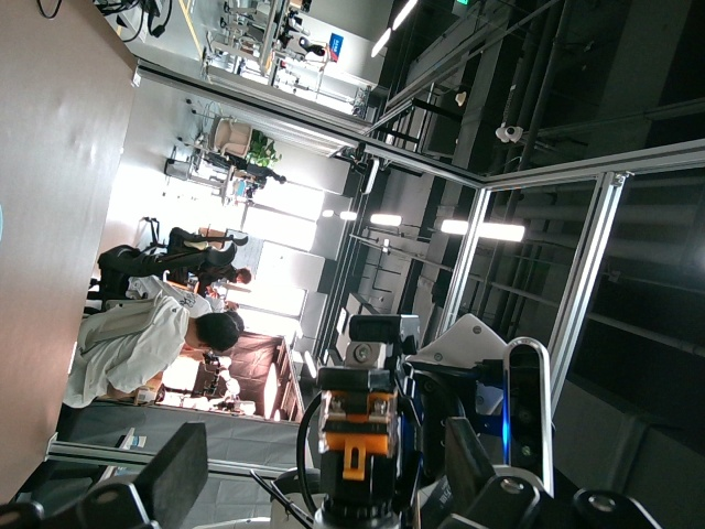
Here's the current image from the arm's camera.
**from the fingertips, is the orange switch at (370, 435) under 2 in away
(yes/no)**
No.

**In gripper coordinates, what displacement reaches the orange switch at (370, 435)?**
0.7 in right, then 1.9 in down, then 3.7 in forward.

